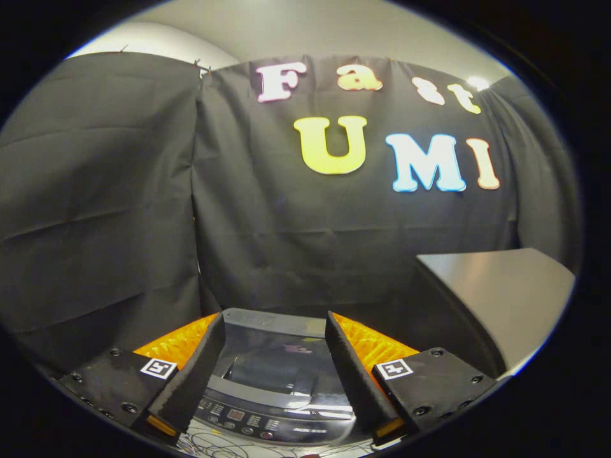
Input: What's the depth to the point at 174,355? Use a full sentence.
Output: The camera is separated from the point at 174,355 by 2.7 in.
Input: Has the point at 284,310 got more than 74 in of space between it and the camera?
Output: No
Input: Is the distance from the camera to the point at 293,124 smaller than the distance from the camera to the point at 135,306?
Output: No
